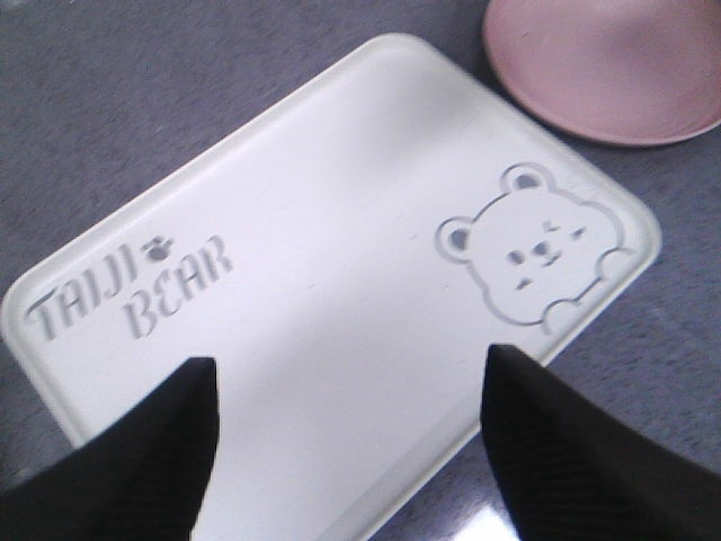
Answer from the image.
<question>Find the depth of the spot at (x=175, y=241). In centimetres, please. Number only.</question>
<answer>39.2</answer>
<question>Which one is deeper in the image, the spot at (x=294, y=152) or the spot at (x=670, y=315)?</question>
<answer>spot at (x=294, y=152)</answer>
<question>Camera distance of the spot at (x=569, y=90) in centimetres? Number only.</question>
<answer>43.4</answer>
<question>Range to the spot at (x=167, y=275) in centimetres? Number only.</question>
<answer>38.2</answer>
<question>Checking: how far is the spot at (x=188, y=423) from my camera right now in centimetres? Number only.</question>
<answer>9.8</answer>
